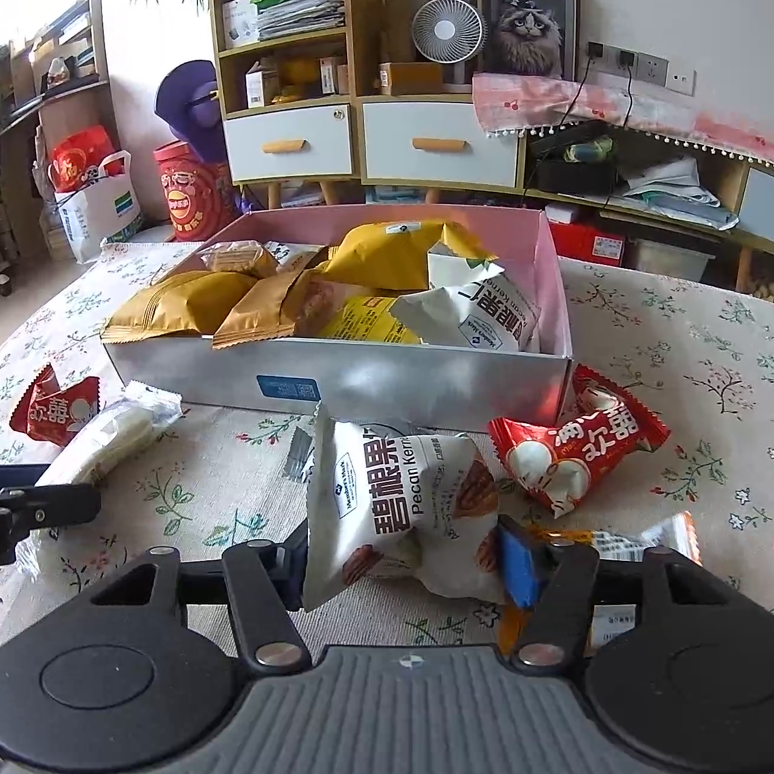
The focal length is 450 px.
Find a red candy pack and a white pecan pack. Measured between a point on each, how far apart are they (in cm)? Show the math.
Red candy pack: at (581, 448), depth ≈ 17.2 cm
White pecan pack: at (406, 497), depth ≈ 11.6 cm
Gap in the image plane ≈ 7.0 cm
Depth gap = 17.2 - 11.6 = 5.6 cm
Total distance = √(gap in the image plane² + depth gap²) = √(7.0² + 5.6²) = 9.0 cm
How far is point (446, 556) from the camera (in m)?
0.117
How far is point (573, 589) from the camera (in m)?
0.074
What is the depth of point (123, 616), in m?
0.056
